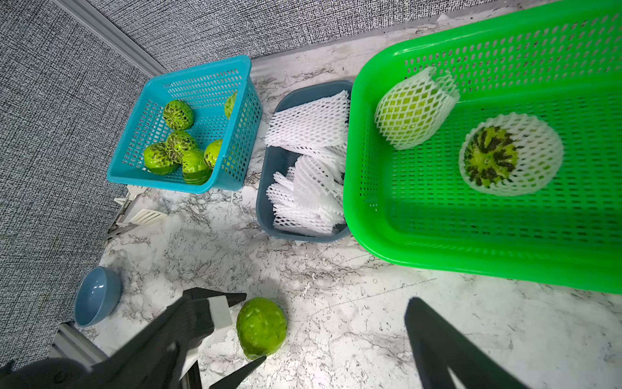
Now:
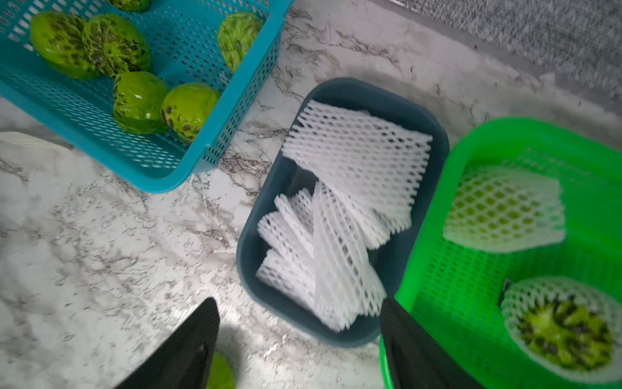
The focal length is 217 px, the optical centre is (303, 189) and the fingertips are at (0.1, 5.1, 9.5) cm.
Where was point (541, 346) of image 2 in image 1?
[487, 177]
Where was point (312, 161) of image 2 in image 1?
[280, 139]
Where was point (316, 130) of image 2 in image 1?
[280, 124]
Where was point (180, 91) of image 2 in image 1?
[210, 144]
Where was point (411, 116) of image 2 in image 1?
[335, 88]
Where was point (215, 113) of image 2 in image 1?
[223, 140]
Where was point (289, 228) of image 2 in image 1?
[284, 187]
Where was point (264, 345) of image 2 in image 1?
[301, 287]
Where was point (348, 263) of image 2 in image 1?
[319, 184]
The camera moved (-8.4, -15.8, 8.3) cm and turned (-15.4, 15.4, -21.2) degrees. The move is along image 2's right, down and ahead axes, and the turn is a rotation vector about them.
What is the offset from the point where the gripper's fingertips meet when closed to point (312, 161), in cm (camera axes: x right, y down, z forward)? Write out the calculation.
In image 1: (280, 139)
Lens distortion: small
With the camera's turn undone = (280, 139) rotated by (15.4, -15.4, 21.2) degrees = (248, 50)
Disparity in y = 50 - 161 = -111 px
Pixels from centre = 50 - 189 = -139 px
Depth = (focal length × move down - pixels from centre × move ahead) / disparity = (217 × (-15.8) - (-139) × 8.3) / (-111) = (-3428.6 - (-1153.7)) / (-111) = -2274.9 / (-111) = 20.5 cm
Right of the camera ≈ 0.8 cm
Down from the camera ≈ -2.4 cm
From the fingertips = (right, down, depth) - fingertips = (0.8, -2.4, 20.5) - (0.1, 5.1, 9.5) = (0.7, -7.5, 11.0) cm
Is that point where the fingertips would close? no
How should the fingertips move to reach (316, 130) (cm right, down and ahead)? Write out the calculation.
In image 1: (280, 124)
Lens distortion: small
With the camera's turn undone = (280, 124) rotated by (15.4, -15.4, 21.2) degrees = (254, 31)
Disparity in y = 31 - 130 = -99 px
Pixels from centre = 31 - 189 = -158 px
Depth = (focal length × move down - pixels from centre × move ahead) / disparity = (217 × (-15.8) - (-158) × 8.3) / (-99) = (-3428.6 - (-1311.4)) / (-99) = -2117.2 / (-99) = 21.4 cm
Right of the camera ≈ 1.3 cm
Down from the camera ≈ -5.4 cm
From the fingertips = (right, down, depth) - fingertips = (1.3, -5.4, 21.4) - (0.1, 5.1, 9.5) = (1.2, -10.5, 11.9) cm
Is that point where the fingertips would close? no
